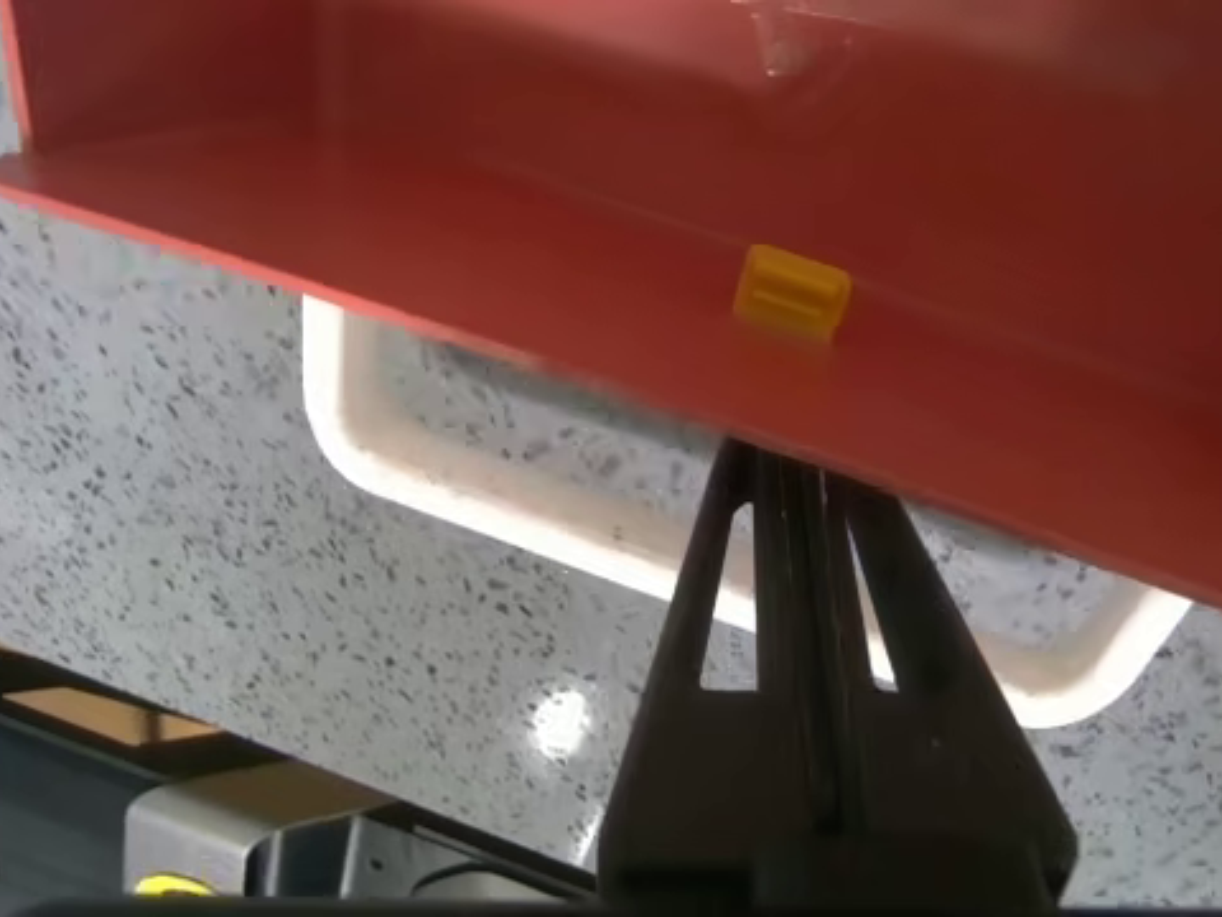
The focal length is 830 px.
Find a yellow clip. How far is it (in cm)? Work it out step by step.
Pixel: (795, 289)
Endpoints: (740, 277), (844, 311)
Size in the image = sqrt((844 - 740)^2 + (311 - 277)^2) = 109 px
Actual size ≈ 1.6 cm
Distance from the camera = focal length * actual size / size in the image = 830 * 1.6 / 109 = 12.2 cm
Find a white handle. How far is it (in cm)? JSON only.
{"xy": [596, 533], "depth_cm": 15.4}
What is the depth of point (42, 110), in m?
0.11
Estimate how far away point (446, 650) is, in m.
0.22
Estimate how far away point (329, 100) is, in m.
0.15
